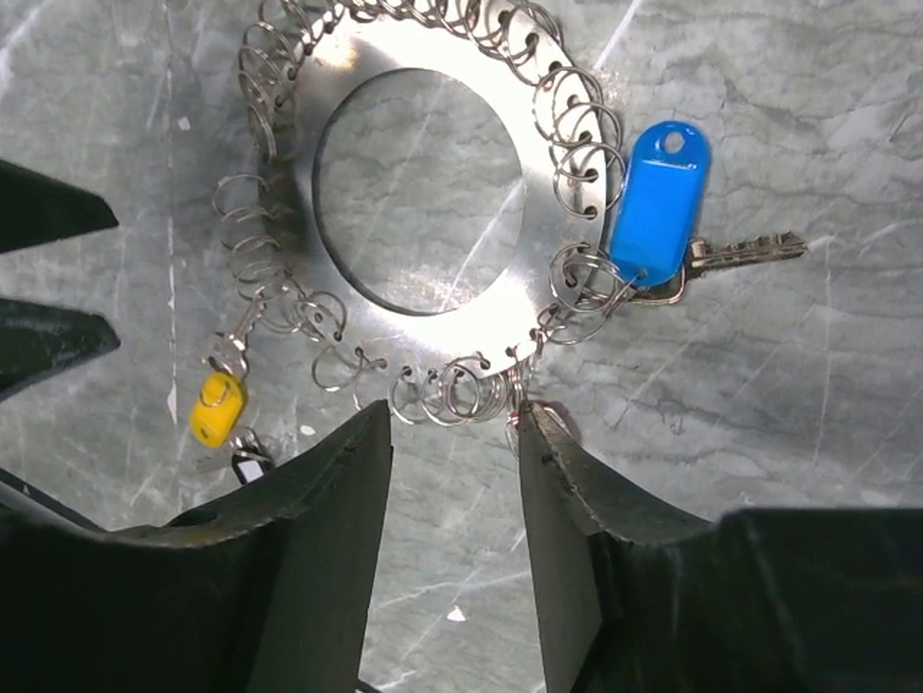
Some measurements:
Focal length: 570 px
the yellow-tagged key at (222, 396) sideways correction: Left by 4.4 inches.
the blue-tagged key at (668, 166) left/right of gripper: Right.
forward reach from fingertips to the yellow-tagged key at (222, 396): 2.7 inches.
end effector to the blue-tagged key at (668, 166) axial: 2.6 inches.
